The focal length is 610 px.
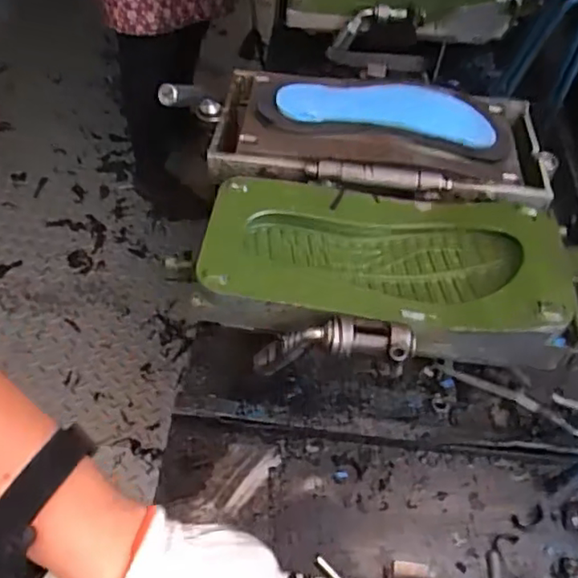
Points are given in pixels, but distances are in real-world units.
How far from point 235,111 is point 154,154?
1062 millimetres

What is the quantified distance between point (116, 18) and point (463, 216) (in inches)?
41.08

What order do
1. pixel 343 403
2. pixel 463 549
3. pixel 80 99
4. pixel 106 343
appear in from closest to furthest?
1. pixel 463 549
2. pixel 343 403
3. pixel 106 343
4. pixel 80 99

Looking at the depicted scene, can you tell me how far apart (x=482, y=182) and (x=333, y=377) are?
27.6 cm

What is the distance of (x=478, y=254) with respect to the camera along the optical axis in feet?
2.059

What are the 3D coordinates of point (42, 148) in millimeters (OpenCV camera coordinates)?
(-784, -448, 1882)

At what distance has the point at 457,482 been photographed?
2.062 feet

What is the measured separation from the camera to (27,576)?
34.6 centimetres

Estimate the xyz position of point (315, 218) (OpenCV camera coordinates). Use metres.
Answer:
(0.027, -0.074, 0.638)

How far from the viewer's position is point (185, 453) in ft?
2.092

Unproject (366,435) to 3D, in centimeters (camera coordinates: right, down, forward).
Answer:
(7.8, 14.8, 62.8)

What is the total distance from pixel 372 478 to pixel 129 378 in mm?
917

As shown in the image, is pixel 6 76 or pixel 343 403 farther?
pixel 6 76

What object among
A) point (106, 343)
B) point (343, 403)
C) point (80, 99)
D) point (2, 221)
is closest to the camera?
point (343, 403)

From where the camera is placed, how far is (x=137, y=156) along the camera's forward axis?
1836 millimetres

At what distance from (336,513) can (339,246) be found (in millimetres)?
267

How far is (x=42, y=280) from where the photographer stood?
159.0 cm

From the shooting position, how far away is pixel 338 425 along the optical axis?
63.7 centimetres

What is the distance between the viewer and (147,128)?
184.4 cm

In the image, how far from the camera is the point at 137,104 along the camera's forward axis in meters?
1.896

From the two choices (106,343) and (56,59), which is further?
(56,59)

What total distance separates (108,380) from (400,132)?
3.232 feet
